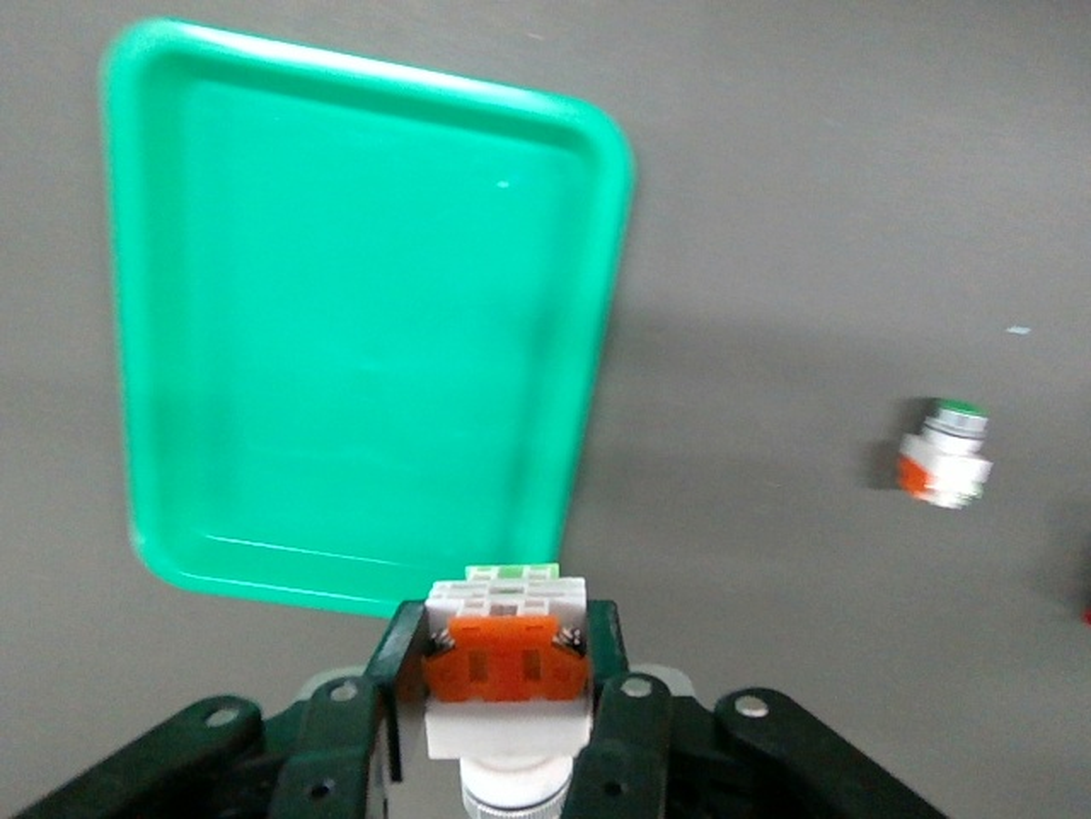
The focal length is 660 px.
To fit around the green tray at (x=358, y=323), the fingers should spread 26.8cm.
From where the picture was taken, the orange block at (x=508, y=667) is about 14.1cm away.
